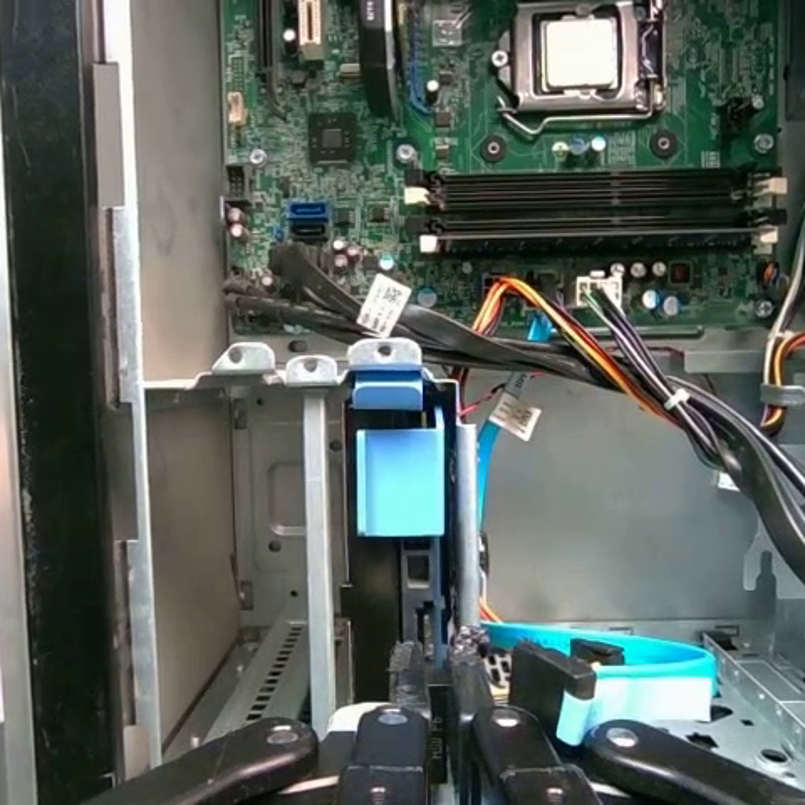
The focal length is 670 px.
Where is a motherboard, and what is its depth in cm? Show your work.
Location: (572, 146)
Endpoints: (227, 167), (777, 167)
Size in pixels = 777 − 227 = 550 px
Physical size ≈ 23.8 cm
Depth = focal length × physical size ÷ size in pixels = 670 × 23.8 ÷ 550 = 29.0 cm
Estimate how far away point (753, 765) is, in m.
0.216
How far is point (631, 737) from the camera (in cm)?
10.1
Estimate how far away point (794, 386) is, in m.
0.265
